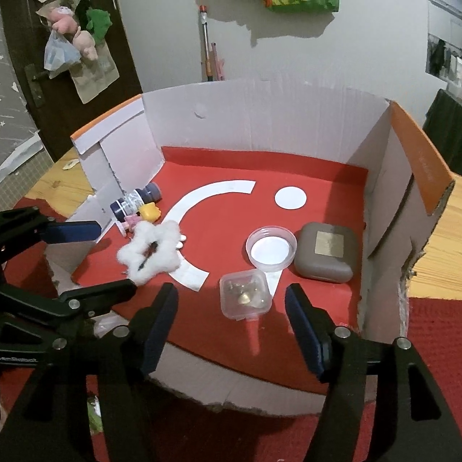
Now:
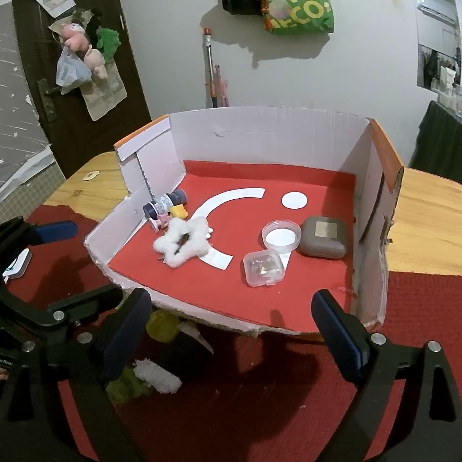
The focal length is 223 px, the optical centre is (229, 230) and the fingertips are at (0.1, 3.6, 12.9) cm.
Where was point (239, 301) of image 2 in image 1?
[212, 338]
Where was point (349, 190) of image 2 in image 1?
[358, 186]
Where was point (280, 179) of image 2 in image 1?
[274, 170]
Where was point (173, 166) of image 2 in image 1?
[149, 153]
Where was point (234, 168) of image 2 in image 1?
[219, 156]
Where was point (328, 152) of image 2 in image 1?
[335, 139]
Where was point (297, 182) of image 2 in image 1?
[296, 175]
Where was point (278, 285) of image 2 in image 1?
[261, 319]
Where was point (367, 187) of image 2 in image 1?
[382, 185]
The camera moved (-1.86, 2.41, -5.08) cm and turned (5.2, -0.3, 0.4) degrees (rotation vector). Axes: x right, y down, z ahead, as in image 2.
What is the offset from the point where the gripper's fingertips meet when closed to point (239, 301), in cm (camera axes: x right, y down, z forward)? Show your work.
Same point in image 1: (212, 338)
Lens distortion: too large to triangulate
Depth by eye ≈ 18.3 cm
Right of the camera ≈ 0.8 cm
Down from the camera ≈ 6.1 cm
Offset = (right, down, depth) - fingertips = (0.8, 6.1, 18.3) - (0.1, 3.6, 12.9) = (0.7, 2.5, 5.4) cm
Would the fingertips close on that exact spot? no
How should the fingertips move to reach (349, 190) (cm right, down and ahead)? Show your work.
Same point in image 1: (358, 186)
Lens distortion: large, but it has little effect on this depth
With the camera's turn undone = (358, 186) rotated by (-5.2, 0.3, -0.4) degrees = (358, 206)
Parallax in y = 206 - 190 = 16 px
Pixels from centre = 206 - 230 = -24 px
Depth = (focal length · move down - pixels from centre · move ahead) / parallax = (223 · 2.41 - (-24) · (-5.08)) / 16 = (537.43 - 121.92) / 16 = 415.51 / 16 = 26.0 cm
Right of the camera ≈ 15.8 cm
Down from the camera ≈ -5.1 cm
Offset = (right, down, depth) - fingertips = (15.8, -5.1, 26.0) - (0.1, 3.6, 12.9) = (15.7, -8.7, 13.1) cm
Would the fingertips close on that exact spot? no
